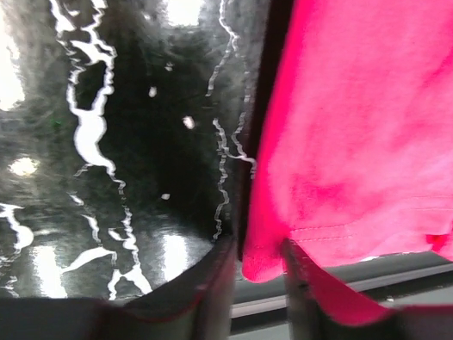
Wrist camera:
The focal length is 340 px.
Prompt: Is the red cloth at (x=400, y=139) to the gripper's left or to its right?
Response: right

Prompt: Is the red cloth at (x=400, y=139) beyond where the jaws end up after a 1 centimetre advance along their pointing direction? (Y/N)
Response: Y

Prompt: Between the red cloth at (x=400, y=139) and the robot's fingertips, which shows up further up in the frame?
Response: the red cloth at (x=400, y=139)

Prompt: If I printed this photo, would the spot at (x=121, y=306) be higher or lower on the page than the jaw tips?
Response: lower

